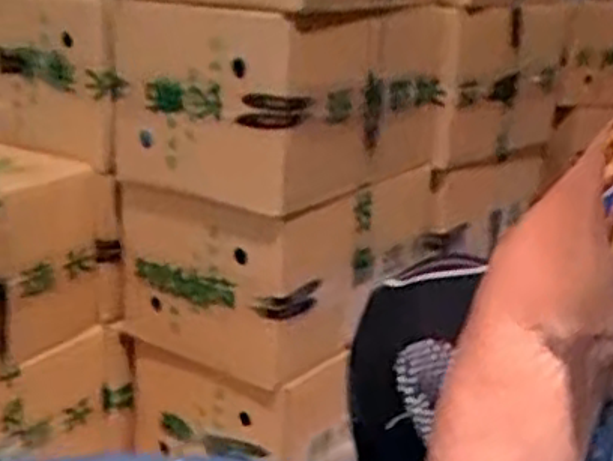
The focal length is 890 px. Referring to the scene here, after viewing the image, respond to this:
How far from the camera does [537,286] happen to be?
39.2 centimetres

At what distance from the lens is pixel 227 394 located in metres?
0.912

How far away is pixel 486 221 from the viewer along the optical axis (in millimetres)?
1166

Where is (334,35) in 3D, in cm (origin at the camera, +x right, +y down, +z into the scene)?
(2.5, -17.6, 79.8)

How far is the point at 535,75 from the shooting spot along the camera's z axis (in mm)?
1160

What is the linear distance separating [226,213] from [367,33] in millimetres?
219

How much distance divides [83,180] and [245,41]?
0.821 feet

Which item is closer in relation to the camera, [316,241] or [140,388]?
[316,241]

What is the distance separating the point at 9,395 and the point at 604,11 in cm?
115.3

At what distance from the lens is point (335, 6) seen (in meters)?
0.812

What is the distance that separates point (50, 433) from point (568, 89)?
1004 millimetres

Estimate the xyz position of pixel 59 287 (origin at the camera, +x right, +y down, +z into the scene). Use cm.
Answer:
(-25.0, 5.8, 89.3)

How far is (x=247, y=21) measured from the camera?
0.737 m

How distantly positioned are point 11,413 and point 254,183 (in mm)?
335

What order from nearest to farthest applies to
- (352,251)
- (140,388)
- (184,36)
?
(184,36)
(352,251)
(140,388)

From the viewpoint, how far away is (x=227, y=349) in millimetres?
896

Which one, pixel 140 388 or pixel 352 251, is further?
pixel 140 388

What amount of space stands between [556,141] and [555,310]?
1.172 metres

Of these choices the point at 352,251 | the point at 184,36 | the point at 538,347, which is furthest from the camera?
the point at 352,251

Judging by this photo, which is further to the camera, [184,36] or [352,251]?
[352,251]

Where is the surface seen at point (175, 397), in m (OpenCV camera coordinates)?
(-0.144, 0.182, 0.966)

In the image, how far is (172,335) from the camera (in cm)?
94.3

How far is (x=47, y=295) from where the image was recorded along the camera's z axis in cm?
87.7
